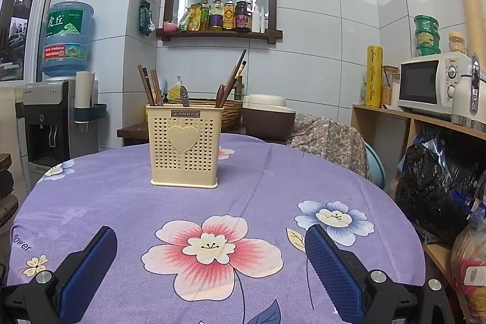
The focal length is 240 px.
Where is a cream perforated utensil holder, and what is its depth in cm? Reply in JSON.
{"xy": [183, 136], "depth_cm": 42.6}
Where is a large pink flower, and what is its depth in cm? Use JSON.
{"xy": [205, 255], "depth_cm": 26.4}
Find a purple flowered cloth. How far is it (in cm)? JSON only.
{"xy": [211, 310], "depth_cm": 18.5}
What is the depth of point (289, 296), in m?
0.199
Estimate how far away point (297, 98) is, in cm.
133.2
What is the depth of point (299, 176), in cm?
53.2
